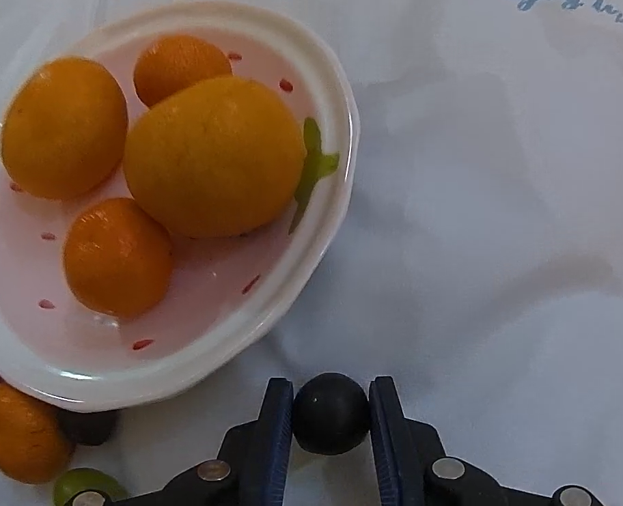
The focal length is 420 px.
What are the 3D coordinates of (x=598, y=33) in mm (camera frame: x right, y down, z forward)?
(142, -115, 155)

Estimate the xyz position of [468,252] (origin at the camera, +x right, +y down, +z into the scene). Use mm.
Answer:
(54, -1, 137)

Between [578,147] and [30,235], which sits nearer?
[578,147]

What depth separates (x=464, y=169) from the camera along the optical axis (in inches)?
5.74

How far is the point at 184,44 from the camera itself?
158 millimetres

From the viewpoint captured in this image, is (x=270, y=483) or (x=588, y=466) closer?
(x=270, y=483)

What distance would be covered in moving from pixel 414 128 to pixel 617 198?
0.282 feet

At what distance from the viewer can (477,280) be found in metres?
0.134

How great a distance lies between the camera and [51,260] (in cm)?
17.2

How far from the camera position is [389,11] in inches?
7.10

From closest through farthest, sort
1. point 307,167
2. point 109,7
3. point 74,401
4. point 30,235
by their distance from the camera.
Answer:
point 74,401, point 307,167, point 30,235, point 109,7

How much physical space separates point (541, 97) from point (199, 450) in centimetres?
19.2

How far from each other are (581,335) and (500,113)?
3.57 inches

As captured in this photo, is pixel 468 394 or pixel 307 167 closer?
pixel 468 394

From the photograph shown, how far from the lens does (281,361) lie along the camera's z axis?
140 millimetres

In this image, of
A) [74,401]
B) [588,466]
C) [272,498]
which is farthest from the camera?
[74,401]

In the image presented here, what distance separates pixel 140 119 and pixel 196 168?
0.114 ft

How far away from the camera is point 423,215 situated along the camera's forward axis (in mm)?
144

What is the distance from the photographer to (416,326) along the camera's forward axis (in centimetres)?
13.4

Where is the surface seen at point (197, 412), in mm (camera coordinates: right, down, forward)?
(-41, 56, 137)

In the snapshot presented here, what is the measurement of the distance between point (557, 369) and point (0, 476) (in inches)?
9.26

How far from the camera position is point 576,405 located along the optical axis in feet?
0.366

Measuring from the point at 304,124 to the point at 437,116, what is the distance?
0.173ft
